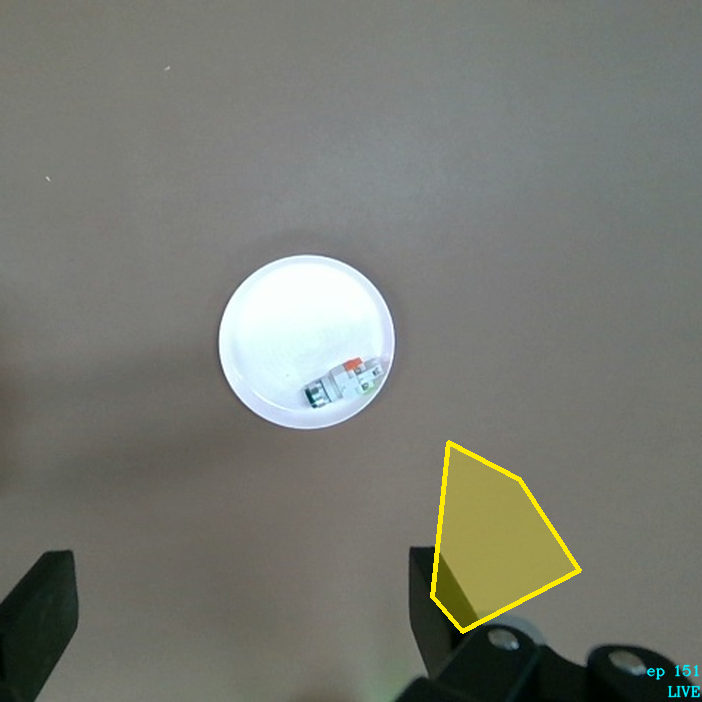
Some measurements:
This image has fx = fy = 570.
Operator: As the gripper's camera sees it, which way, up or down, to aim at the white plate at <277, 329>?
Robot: up
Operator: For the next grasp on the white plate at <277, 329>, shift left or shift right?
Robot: right
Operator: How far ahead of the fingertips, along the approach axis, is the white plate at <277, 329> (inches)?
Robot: 17.6 in
